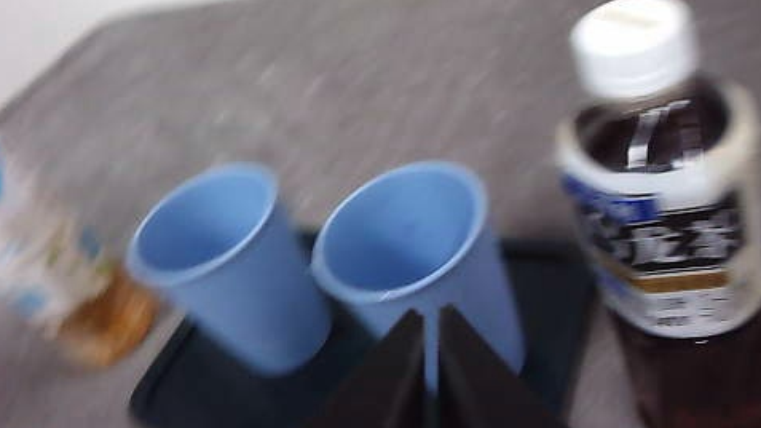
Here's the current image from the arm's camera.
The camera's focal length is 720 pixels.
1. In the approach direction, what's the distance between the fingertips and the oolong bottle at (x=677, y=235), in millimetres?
99 mm
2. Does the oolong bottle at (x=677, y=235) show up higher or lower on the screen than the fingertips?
Higher
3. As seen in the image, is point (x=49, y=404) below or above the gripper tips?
Below
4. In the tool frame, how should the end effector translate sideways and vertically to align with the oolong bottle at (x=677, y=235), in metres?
Right by 0.078 m, down by 0.033 m
